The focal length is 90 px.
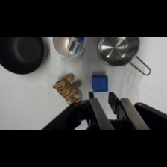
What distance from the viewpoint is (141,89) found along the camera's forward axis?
0.39 metres

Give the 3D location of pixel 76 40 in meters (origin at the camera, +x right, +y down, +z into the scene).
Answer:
(-0.021, -0.127, 0.259)

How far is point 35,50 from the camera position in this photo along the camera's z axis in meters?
0.36

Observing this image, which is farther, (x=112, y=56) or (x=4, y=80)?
(x=4, y=80)

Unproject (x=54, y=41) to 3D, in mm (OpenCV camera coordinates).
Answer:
(-87, -127, 264)

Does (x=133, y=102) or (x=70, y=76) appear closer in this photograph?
(x=70, y=76)

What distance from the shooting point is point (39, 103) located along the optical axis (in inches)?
16.56

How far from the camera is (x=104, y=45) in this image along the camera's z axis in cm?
34.4

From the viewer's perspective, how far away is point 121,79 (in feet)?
1.25

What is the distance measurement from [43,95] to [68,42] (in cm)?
25.5

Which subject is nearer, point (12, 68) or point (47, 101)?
point (12, 68)

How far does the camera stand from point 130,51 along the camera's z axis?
12.96 inches

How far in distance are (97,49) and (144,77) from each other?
8.95 inches

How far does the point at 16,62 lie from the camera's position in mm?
359

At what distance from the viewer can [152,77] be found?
0.38 metres

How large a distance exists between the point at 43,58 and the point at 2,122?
0.42m

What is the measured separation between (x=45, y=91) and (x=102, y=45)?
306 mm
